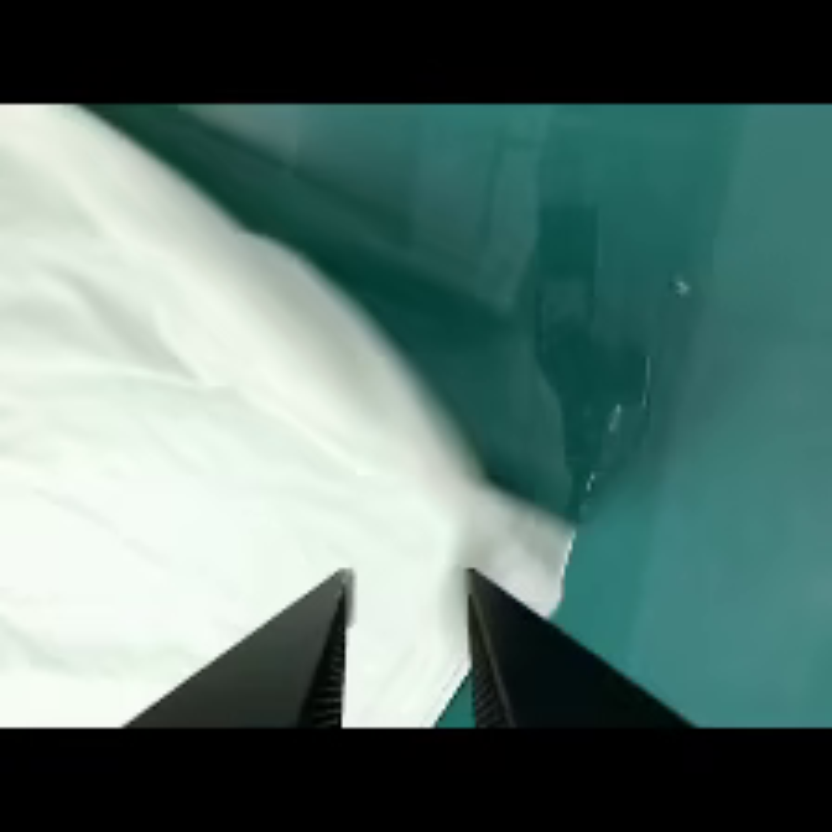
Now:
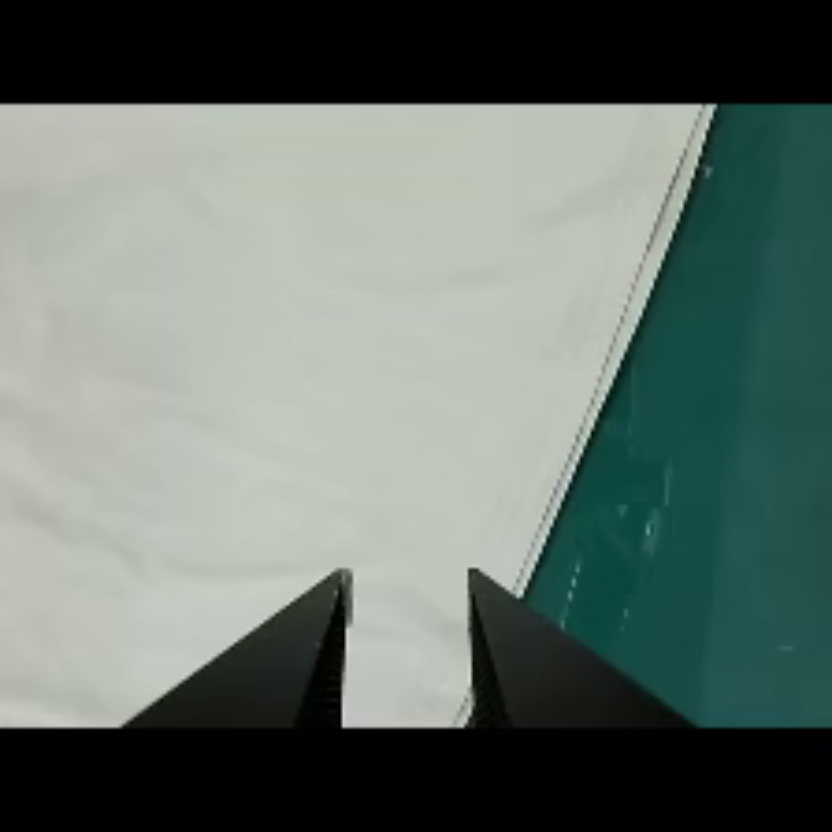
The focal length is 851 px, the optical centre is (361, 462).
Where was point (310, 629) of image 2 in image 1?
on the gripper
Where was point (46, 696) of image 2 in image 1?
out of view
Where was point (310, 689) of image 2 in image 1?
on the gripper
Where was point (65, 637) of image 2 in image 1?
out of view
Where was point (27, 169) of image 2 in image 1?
out of view
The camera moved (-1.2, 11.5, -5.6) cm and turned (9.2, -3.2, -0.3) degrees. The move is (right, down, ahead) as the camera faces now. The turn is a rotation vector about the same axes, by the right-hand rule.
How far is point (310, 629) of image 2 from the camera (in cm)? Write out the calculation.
Match in image 1: it moves with the camera, so can't triangulate
Depth by eye ≈ 13.8 cm
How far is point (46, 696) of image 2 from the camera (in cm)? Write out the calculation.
Match in image 1: out of view, so can't triangulate
Depth by eye ≈ 47.6 cm
